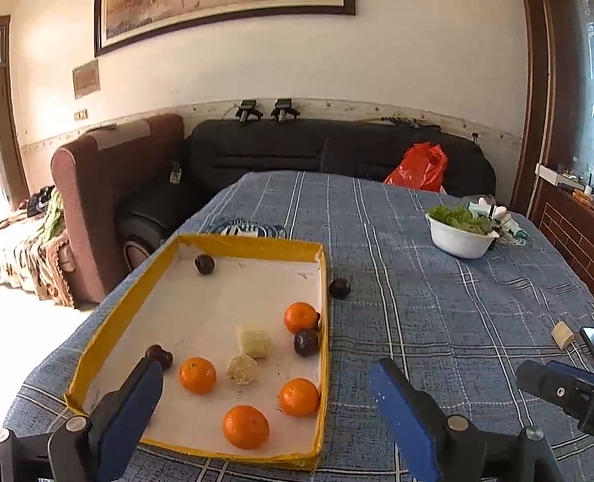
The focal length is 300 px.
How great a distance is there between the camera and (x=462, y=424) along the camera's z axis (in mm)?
66

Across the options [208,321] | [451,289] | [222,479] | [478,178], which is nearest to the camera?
[222,479]

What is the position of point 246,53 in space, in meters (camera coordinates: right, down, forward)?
(-0.282, -1.209, 1.611)

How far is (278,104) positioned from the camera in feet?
5.452

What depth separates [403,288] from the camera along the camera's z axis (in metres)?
0.416

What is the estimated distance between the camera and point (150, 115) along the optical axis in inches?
73.17

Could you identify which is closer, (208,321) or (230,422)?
(230,422)

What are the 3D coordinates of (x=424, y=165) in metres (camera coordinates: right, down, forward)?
(0.552, -0.338, 1.185)

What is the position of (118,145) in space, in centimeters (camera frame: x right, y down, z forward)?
(-86.3, -50.8, 123.4)

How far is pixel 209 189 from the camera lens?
1685 millimetres

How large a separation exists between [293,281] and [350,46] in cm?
170.2

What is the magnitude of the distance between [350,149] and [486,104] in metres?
1.034

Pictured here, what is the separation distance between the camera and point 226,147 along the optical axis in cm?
164.8

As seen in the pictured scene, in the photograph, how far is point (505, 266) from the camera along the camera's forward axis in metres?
0.469

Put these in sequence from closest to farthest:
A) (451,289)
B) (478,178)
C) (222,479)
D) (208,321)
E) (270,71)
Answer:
1. (222,479)
2. (208,321)
3. (451,289)
4. (478,178)
5. (270,71)

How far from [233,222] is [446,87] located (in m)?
1.722

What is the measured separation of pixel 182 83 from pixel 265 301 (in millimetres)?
1942

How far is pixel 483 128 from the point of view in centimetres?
157.5

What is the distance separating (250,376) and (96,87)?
2.558 m

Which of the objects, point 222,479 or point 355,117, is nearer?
point 222,479

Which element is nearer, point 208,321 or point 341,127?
point 208,321

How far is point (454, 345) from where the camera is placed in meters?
0.317

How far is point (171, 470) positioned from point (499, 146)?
86.92 inches
